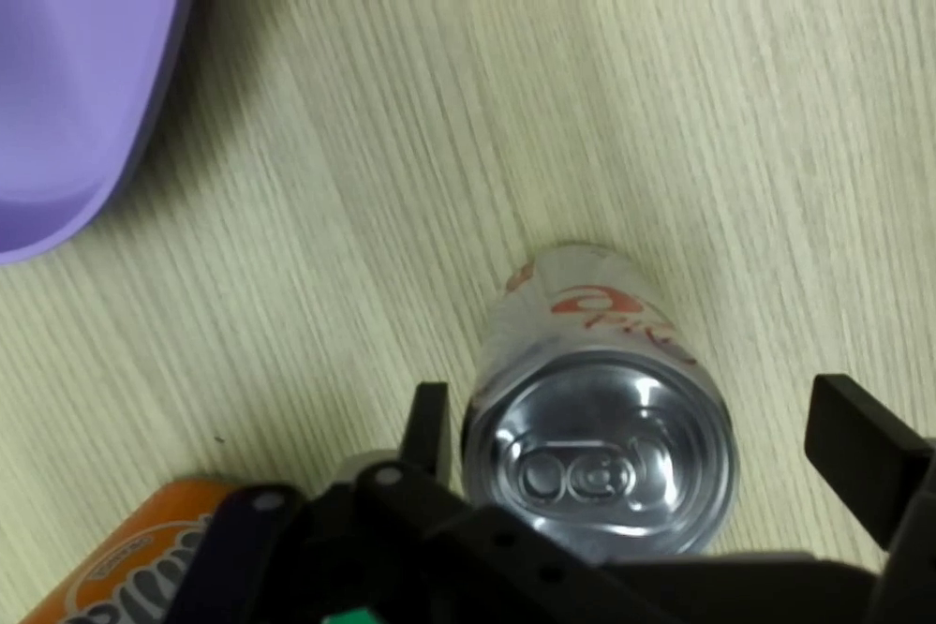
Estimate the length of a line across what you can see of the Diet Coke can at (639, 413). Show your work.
Real span ~ 5.4 cm
Opposite edges: (476, 375), (734, 435)
Span in pixels = sqrt((734 - 476)**2 + (435 - 375)**2) = 265 px
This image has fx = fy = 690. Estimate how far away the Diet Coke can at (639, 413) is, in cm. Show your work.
Distance = focal length * real span / span in pixels = 690 * 5.4 / 265 = 14.1 cm
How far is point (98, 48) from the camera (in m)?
0.22
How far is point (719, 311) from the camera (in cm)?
23.2
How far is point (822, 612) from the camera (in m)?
0.09
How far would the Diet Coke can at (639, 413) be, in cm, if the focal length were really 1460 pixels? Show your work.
Distance = focal length * real span / span in pixels = 1460 * 5.4 / 265 = 29.8 cm
